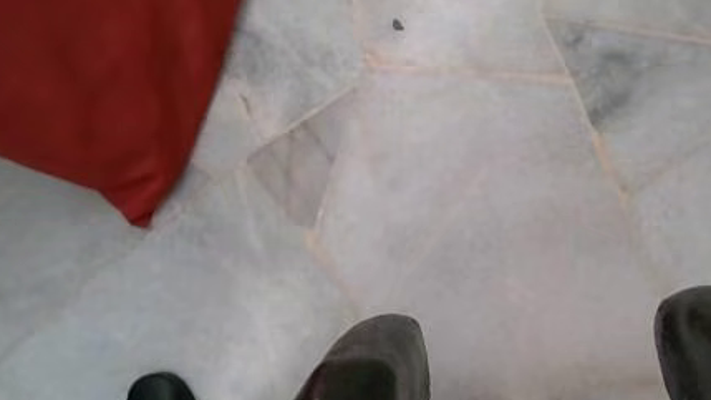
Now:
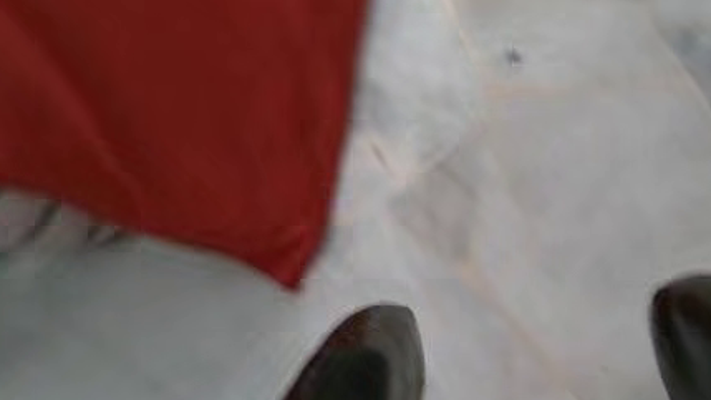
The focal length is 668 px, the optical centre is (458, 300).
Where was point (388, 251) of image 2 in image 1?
[240, 203]
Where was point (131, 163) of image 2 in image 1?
out of view
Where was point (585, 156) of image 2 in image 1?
[450, 141]
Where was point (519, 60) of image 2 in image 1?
[402, 30]
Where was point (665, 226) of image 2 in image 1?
[515, 225]
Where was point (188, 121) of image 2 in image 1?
[15, 41]
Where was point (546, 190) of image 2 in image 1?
[404, 168]
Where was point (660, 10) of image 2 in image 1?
[555, 2]
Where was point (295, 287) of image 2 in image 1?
[145, 224]
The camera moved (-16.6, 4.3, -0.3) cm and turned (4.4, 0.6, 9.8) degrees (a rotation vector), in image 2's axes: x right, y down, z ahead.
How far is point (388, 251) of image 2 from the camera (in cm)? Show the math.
Same point in image 1: (240, 203)
Lens distortion: small
Corrected for the turn = (240, 203) rotated by (-4.4, -0.6, -9.8) degrees = (225, 293)
Shift in x = 225 - 388 = -163 px
Pixels from centre = 225 - 458 = -233 px
Depth = (focal length · move right - pixels from centre · move ahead) / shift = (668 · (-16.6) - (-233) · (-0.3)) / (-163) = (-11088.8 - 69.9) / (-163) = -11158.7 / (-163) = 68.5 cm
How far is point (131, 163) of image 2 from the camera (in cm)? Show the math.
Same point in image 1: out of view, so can't triangulate
Depth ≈ 51.7 cm
